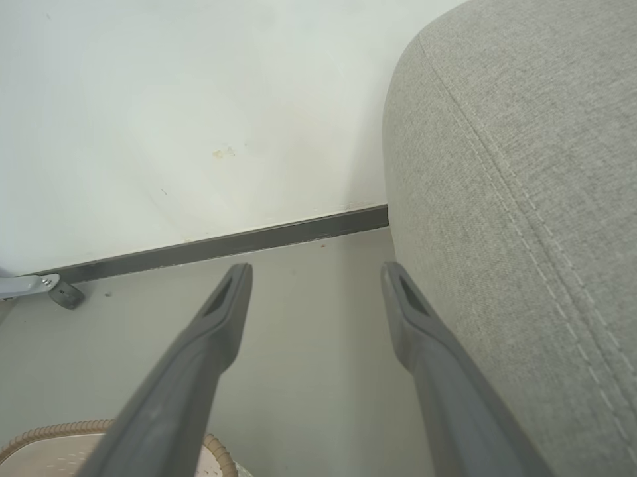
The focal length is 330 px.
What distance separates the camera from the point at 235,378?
0.454m

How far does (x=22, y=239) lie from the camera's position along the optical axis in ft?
2.070

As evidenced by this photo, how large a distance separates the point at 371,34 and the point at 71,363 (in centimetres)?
69.0

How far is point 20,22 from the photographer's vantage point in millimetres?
372

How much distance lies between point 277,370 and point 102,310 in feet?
1.346

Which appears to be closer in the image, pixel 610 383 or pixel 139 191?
pixel 610 383

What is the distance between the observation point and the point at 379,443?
0.350 m

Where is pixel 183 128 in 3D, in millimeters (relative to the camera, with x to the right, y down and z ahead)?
(-182, -150, 458)

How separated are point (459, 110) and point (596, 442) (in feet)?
0.537

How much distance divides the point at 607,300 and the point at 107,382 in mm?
638

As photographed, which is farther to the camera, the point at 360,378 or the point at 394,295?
the point at 360,378

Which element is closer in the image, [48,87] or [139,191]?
[48,87]

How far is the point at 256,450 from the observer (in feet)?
1.252

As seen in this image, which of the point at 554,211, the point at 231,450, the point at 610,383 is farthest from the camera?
the point at 231,450

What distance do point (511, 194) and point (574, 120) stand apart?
0.123 ft

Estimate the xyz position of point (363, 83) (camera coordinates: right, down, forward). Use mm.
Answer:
(55, -187, 403)

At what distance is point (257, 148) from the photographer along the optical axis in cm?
47.4

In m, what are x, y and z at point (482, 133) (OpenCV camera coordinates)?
(0.080, -0.051, 0.157)

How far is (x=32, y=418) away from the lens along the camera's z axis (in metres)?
0.502

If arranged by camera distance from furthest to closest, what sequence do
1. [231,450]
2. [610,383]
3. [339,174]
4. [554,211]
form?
1. [339,174]
2. [231,450]
3. [554,211]
4. [610,383]

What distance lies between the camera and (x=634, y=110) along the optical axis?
11.2 cm

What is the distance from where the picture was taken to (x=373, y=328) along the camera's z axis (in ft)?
1.470

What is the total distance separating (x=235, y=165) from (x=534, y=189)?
17.25 inches
